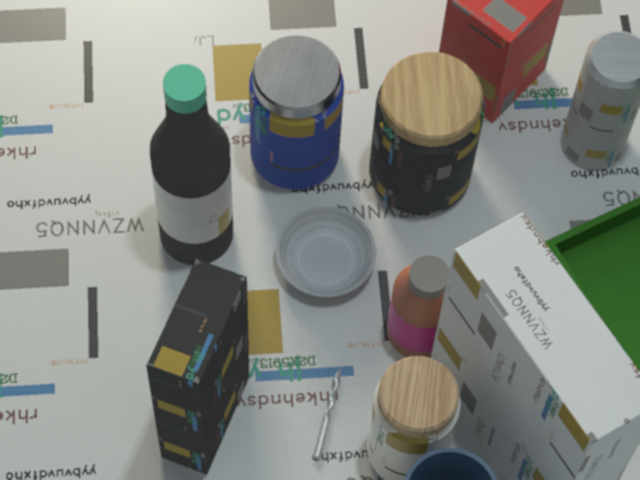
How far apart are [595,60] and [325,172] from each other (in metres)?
0.237

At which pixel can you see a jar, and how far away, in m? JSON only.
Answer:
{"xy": [295, 112], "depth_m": 1.330}

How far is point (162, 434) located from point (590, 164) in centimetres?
42.7

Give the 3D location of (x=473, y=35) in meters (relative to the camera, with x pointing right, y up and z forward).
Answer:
(0.122, 0.162, 1.393)

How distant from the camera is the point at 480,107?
52.54 inches

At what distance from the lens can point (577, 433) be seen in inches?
45.07

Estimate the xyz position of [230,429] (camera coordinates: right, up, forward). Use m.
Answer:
(-0.069, -0.145, 1.347)

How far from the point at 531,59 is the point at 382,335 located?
10.32 inches

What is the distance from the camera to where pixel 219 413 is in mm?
1286

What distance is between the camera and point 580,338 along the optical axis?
1.163 meters

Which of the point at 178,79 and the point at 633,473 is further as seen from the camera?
the point at 633,473

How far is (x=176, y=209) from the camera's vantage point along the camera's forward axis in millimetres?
1325

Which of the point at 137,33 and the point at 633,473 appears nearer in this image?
the point at 633,473

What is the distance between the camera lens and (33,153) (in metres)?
1.450

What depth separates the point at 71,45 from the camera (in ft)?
4.913

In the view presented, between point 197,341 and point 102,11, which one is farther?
point 102,11

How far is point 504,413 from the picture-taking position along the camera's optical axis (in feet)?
4.141

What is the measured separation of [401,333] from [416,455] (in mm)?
118
